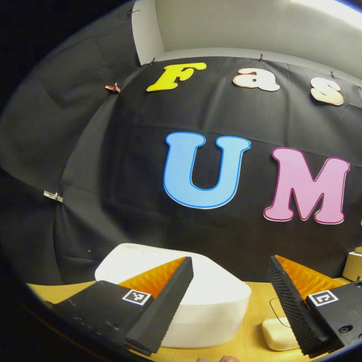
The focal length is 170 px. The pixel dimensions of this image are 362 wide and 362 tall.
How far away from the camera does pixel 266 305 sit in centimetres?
32.1

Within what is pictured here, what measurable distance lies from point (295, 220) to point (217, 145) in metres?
0.427

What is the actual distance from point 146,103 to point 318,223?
3.253 ft

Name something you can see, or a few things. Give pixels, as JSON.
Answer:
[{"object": "closed rice cooker", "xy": [207, 304]}]

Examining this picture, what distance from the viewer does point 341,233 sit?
1.264 ft

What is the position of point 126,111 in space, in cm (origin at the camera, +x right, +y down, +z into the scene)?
(-32.0, -40.6, 77.9)

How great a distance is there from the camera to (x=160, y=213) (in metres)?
0.630

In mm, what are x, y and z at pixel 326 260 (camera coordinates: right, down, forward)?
(568, 393, 402)

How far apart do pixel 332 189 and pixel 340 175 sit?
80mm

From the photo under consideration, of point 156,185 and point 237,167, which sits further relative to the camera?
point 156,185

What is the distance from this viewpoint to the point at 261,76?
61.6 cm

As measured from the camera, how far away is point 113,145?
743mm

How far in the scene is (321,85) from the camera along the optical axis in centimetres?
47.1

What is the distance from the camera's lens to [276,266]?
102mm

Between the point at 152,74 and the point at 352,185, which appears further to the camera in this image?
the point at 152,74

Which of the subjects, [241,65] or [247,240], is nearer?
[247,240]

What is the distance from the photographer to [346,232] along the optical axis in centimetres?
37.6

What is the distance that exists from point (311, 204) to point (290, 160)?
7.95 inches
